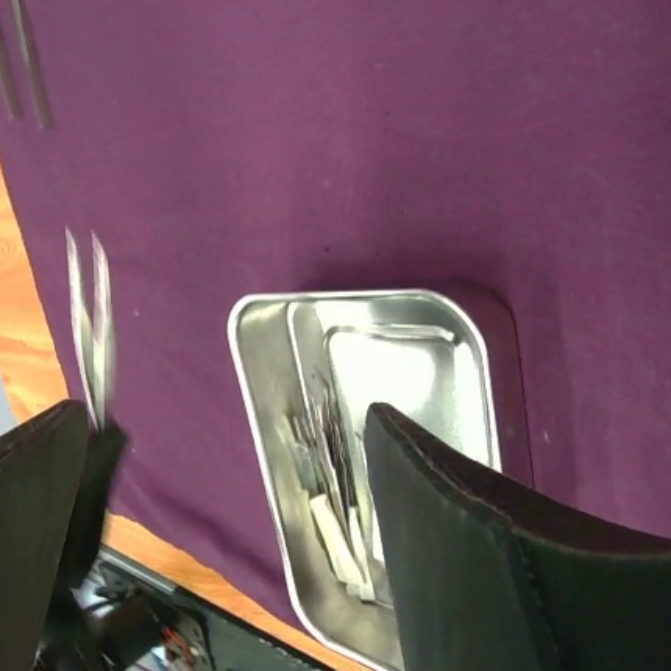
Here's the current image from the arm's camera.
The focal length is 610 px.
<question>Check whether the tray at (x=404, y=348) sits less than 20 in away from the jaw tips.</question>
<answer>yes</answer>
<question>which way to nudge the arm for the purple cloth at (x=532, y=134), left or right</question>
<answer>The purple cloth at (x=532, y=134)? right.</answer>
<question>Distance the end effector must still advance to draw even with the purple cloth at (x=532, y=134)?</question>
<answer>14 cm in the pointing direction.</answer>
